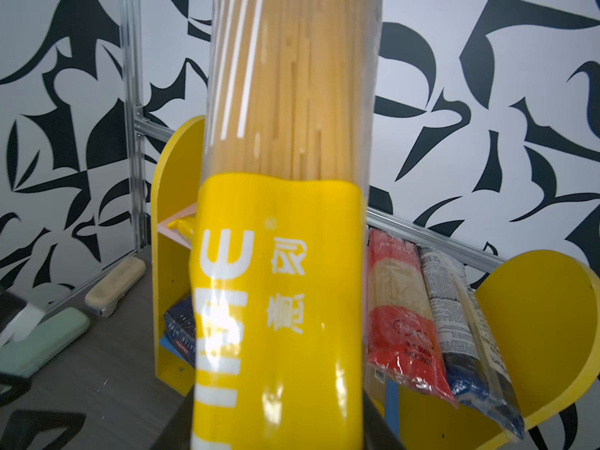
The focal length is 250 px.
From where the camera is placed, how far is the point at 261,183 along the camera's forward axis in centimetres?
6.9

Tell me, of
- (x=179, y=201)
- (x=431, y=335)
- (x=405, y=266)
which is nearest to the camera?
(x=431, y=335)

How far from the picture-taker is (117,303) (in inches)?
25.67

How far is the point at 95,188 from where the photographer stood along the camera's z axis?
0.657 metres

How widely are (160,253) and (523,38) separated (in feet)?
2.192

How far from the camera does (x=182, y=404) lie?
67 millimetres

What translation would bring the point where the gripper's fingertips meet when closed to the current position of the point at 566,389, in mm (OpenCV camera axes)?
(262, 95, 172)

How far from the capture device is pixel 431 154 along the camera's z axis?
54.6 cm

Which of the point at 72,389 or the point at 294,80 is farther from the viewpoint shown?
the point at 72,389

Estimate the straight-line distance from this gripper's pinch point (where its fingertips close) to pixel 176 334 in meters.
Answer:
0.428

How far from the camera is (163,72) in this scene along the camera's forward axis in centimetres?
62.5

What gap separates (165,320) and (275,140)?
1.617ft

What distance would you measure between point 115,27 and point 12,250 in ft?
1.797

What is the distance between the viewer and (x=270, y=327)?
0.059 metres

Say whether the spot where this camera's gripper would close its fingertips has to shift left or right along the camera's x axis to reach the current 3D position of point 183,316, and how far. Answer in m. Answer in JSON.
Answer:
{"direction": "left", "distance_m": 0.215}

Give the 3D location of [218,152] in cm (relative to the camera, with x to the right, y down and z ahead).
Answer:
(-2.6, -2.1, 7.6)

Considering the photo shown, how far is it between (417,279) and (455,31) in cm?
40.5

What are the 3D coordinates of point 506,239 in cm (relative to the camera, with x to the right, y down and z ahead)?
(43.1, 3.0, 57.8)

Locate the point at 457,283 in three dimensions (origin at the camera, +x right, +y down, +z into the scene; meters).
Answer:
(0.235, 0.083, 0.404)

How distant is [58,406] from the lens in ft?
1.477

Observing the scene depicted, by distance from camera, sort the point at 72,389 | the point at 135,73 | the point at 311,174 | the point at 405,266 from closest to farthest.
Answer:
the point at 311,174, the point at 405,266, the point at 72,389, the point at 135,73

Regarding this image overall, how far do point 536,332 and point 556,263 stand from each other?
83mm

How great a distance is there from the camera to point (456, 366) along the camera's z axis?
28.1 cm

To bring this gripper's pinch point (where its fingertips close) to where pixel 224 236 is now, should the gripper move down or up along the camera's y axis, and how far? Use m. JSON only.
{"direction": "up", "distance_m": 0.048}

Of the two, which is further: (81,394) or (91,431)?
(81,394)

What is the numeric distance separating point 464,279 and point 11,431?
1.820ft

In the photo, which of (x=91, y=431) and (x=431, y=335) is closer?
(x=431, y=335)
